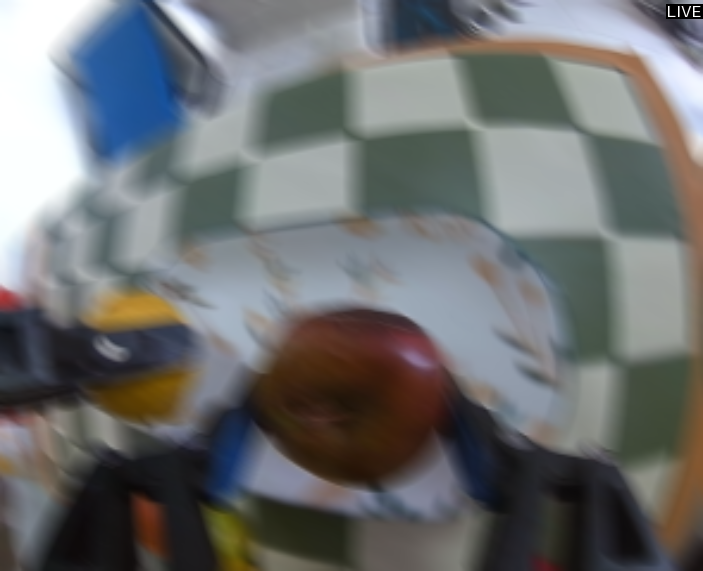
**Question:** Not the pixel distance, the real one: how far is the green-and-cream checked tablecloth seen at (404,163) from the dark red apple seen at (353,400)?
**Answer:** 149 millimeters

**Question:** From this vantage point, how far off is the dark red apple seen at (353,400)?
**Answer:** 83 millimeters

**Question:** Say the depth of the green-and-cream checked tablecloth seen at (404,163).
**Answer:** 182 millimeters

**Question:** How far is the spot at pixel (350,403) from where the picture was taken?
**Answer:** 83 millimeters

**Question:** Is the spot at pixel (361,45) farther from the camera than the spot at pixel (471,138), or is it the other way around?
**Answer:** The spot at pixel (361,45)

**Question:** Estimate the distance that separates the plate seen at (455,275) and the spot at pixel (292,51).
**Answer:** 774 millimeters

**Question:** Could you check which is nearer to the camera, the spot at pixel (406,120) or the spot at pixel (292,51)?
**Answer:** The spot at pixel (406,120)

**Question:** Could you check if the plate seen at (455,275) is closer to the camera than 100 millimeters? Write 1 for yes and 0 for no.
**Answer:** 0

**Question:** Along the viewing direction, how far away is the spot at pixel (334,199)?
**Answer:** 191 millimeters

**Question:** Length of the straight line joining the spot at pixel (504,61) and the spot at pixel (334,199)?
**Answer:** 171 millimeters

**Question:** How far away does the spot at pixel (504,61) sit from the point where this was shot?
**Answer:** 170 millimeters

